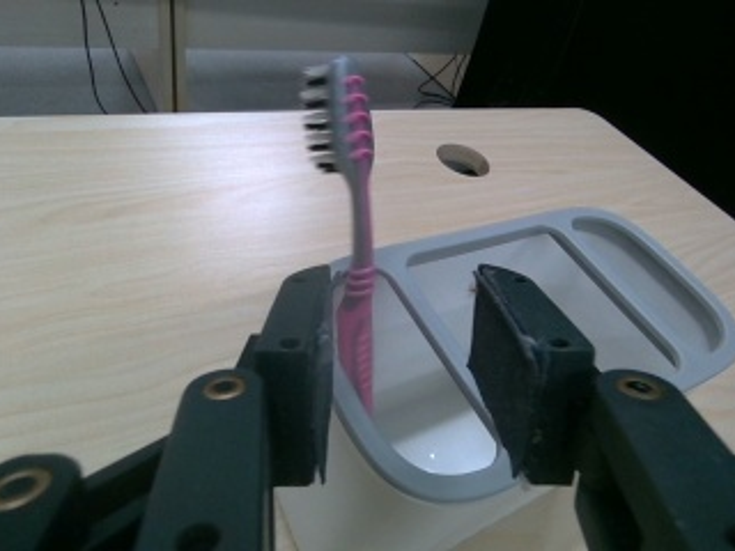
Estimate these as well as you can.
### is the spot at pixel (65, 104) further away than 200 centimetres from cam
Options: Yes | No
No

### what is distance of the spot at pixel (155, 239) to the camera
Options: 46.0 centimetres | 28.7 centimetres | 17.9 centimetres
28.7 centimetres

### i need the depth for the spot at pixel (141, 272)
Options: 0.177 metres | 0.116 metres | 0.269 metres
0.269 metres

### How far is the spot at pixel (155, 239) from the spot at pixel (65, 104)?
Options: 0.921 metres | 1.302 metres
1.302 metres

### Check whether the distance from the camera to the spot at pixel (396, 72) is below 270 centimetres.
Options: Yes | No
Yes

